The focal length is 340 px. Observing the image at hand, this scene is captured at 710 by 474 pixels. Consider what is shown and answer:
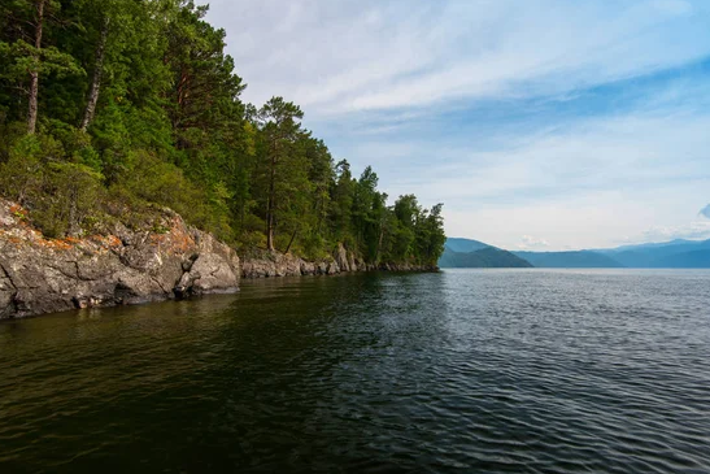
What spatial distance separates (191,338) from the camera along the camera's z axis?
16099mm

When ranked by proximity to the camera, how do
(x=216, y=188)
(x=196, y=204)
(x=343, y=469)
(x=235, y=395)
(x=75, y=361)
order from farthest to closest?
(x=216, y=188) → (x=196, y=204) → (x=75, y=361) → (x=235, y=395) → (x=343, y=469)

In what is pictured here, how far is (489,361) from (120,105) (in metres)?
41.9

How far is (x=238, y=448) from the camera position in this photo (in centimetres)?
723

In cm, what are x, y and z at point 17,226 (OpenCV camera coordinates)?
(-1986, -59, 1895)

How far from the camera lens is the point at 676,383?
38.7 feet

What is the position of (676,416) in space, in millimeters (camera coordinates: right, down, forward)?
(8759, 4905, 9361)

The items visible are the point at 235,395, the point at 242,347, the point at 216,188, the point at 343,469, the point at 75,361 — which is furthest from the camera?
the point at 216,188

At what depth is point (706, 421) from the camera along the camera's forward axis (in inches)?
359

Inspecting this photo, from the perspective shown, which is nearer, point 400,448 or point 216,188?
point 400,448

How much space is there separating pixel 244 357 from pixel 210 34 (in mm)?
44530

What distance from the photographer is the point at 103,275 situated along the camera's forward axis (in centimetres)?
2306

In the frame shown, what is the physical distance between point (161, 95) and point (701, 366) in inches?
2135

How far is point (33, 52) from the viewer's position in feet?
76.8

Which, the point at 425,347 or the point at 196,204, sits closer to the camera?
the point at 425,347

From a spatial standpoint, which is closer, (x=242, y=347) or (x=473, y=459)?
(x=473, y=459)

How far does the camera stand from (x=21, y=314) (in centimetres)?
1861

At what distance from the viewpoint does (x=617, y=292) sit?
46.2m

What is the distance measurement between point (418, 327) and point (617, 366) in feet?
31.6

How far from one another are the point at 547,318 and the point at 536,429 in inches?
723

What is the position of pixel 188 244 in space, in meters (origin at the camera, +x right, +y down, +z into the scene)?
(-15.73, 0.78, 31.01)

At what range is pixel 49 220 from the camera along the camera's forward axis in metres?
20.5

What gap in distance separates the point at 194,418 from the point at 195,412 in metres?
0.37
